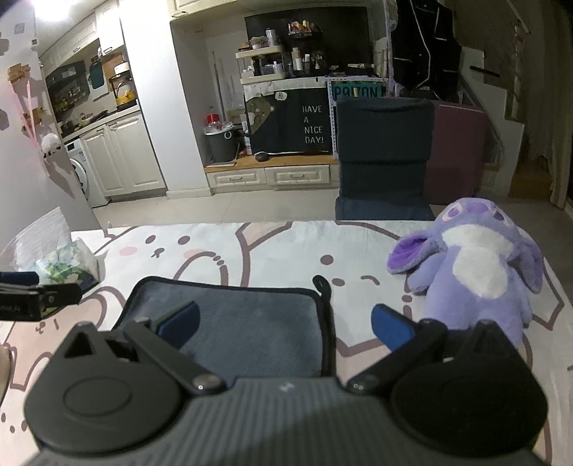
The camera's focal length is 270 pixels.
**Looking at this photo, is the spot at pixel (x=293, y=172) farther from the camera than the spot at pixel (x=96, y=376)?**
Yes.

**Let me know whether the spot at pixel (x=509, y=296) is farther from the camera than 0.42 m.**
No.

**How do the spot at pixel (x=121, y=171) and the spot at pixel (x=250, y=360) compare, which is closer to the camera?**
The spot at pixel (x=250, y=360).

